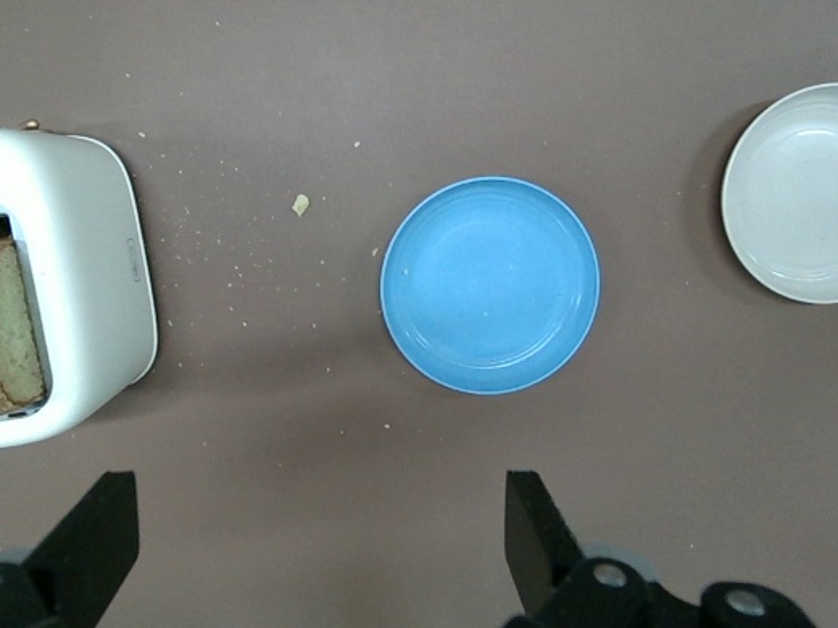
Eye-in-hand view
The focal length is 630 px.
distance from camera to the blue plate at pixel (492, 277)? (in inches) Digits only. 22.8
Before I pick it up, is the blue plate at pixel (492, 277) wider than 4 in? Yep
